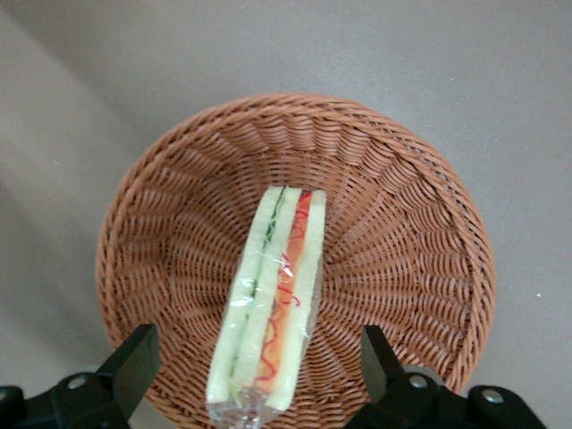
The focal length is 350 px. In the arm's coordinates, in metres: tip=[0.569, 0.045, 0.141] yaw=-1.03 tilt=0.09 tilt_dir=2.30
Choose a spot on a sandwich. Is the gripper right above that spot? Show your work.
Sandwich: pixel (268, 304)
Where the gripper would land: (275, 289)
Error right in the picture ≈ -0.004 m
Error up in the picture ≈ -0.007 m
Picture right, in the arm's axes = (cos(yaw), sin(yaw)) = (cos(-1.03), sin(-1.03)) = (0.515, -0.857)
Picture up, in the arm's axes = (-sin(yaw), cos(yaw)) = (0.857, 0.515)
Move = error right * picture right + error up * picture up = -0.004 * (0.515, -0.857) + (-0.007) * (0.857, 0.515) = (-0.008, 0.000) m
Goal = tip + move = (0.569, 0.045) + (-0.008, 0.000) = (0.561, 0.045) m
Distance to move = sqrt((-0.008)^2 + 0.000^2) = 0.008 m
Lined up (within 0.02 m)? 0.008 < 0.02, so yes
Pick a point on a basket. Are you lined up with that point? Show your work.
Basket: pixel (402, 232)
Where the gripper would land: (275, 289)
Error right in the picture ≈ 0.093 m
Error up in the picture ≈ 0.019 m
Picture right, in the arm's axes = (cos(yaw), sin(yaw)) = (cos(-1.03), sin(-1.03)) = (0.515, -0.857)
Picture up, in the arm's axes = (-sin(yaw), cos(yaw)) = (0.857, 0.515)
Move = error right * picture right + error up * picture up = 0.093 * (0.515, -0.857) + 0.019 * (0.857, 0.515) = (0.064, -0.070) m
Goal = tip + move = (0.569, 0.045) + (0.064, -0.070) = (0.633, -0.025) m
Distance to move = sqrt(0.064^2 + (-0.070)^2) = 0.095 m
Lined up (within 0.02 m)? 0.095 >= 0.02, so no
